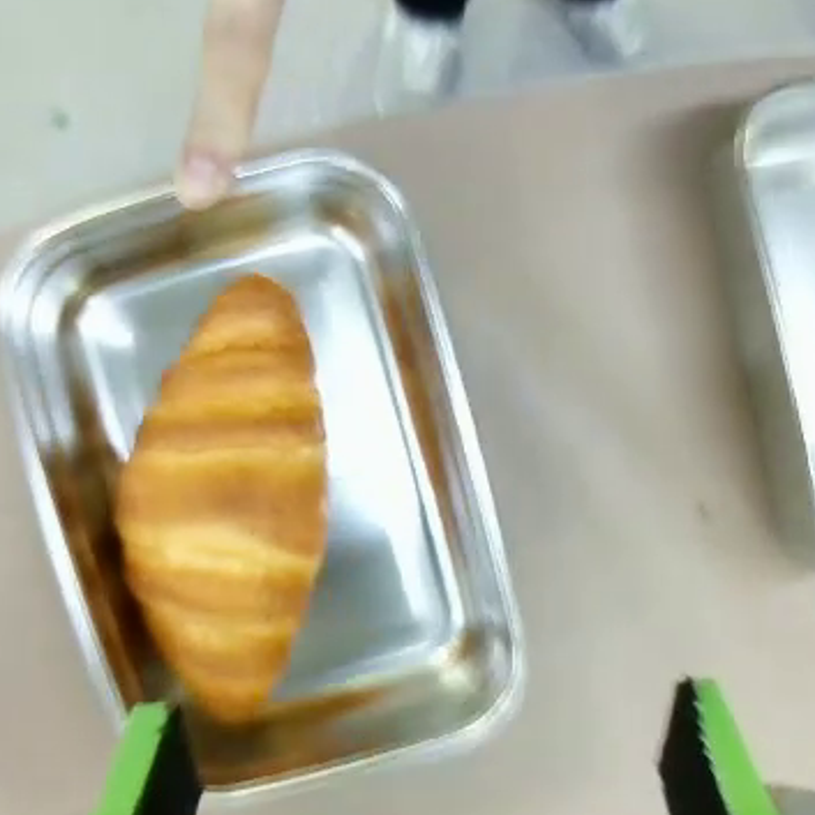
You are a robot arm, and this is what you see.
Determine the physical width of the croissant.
6.7 cm.
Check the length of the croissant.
14.8 cm.
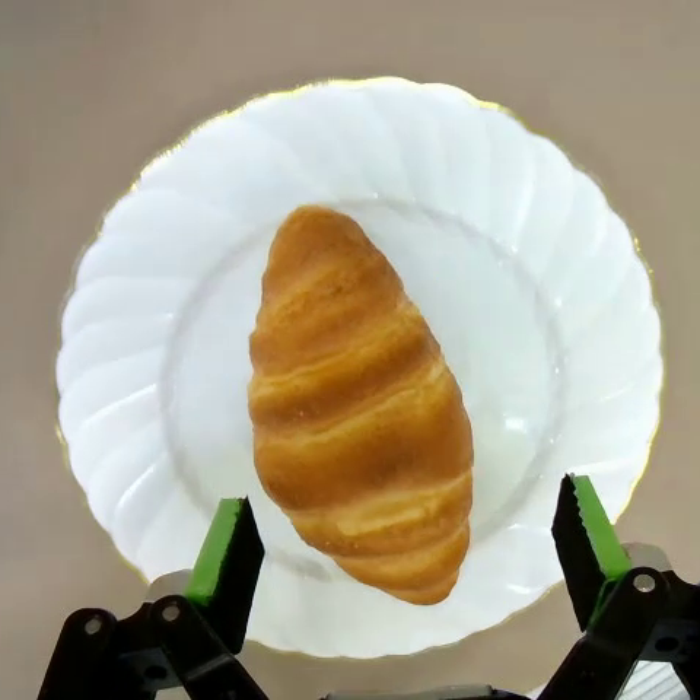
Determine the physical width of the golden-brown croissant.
6.6 cm.
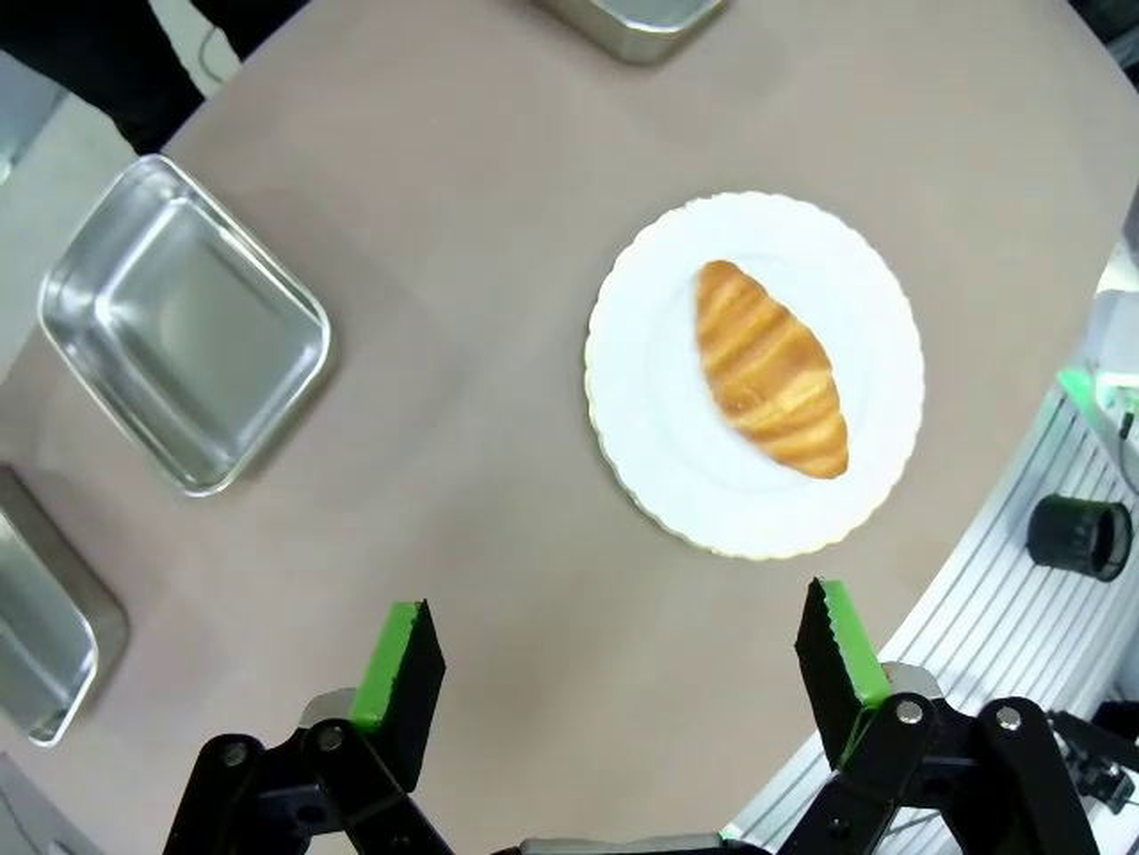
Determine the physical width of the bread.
7.3 cm.
